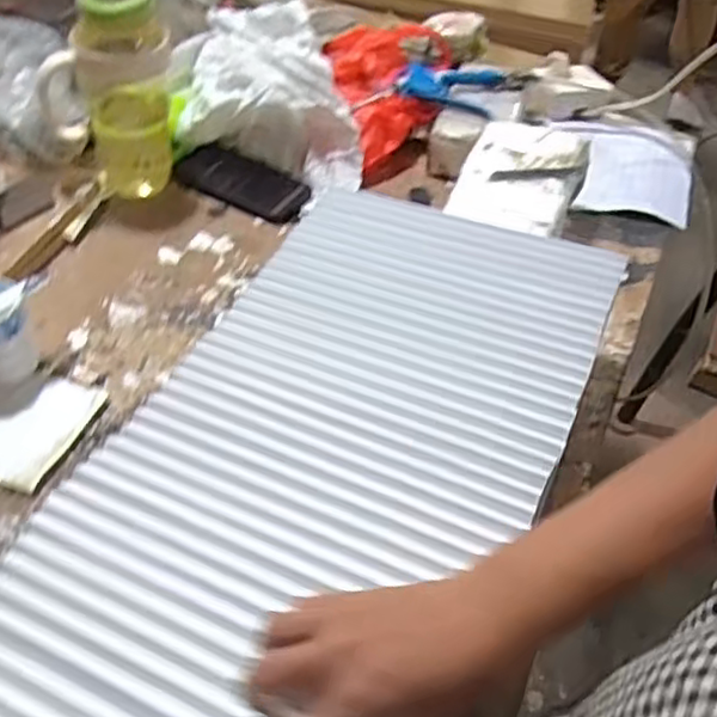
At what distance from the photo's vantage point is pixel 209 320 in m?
0.775

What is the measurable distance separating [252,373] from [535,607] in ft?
1.462

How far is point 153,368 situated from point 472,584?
1.452 feet

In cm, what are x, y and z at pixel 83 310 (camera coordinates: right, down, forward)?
(-28.5, -5.0, 78.1)

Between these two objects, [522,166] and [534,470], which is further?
[522,166]

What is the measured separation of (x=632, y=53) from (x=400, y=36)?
1.884m

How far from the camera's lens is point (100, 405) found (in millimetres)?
683

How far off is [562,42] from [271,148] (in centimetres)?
133.6

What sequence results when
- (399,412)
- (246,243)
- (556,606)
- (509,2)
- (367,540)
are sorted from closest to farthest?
(556,606)
(367,540)
(399,412)
(246,243)
(509,2)

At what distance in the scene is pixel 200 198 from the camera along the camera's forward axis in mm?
890

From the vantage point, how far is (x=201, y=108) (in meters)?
0.888

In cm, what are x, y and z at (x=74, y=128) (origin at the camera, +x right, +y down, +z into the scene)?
(-30.5, -24.7, 81.9)

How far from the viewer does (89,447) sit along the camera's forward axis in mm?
656

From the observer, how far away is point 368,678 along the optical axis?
360 mm

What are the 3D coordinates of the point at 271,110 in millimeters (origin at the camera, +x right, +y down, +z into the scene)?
(-100, -284, 883)

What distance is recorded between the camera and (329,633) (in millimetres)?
378

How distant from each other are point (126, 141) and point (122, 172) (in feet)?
0.132

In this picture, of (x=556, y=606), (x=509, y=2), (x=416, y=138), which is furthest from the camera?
(x=509, y=2)

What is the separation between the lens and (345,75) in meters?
0.972

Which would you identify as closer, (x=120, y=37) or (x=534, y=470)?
(x=534, y=470)

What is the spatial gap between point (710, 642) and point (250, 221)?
69.0cm

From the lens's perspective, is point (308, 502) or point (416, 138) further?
point (416, 138)

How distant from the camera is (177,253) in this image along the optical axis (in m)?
0.827
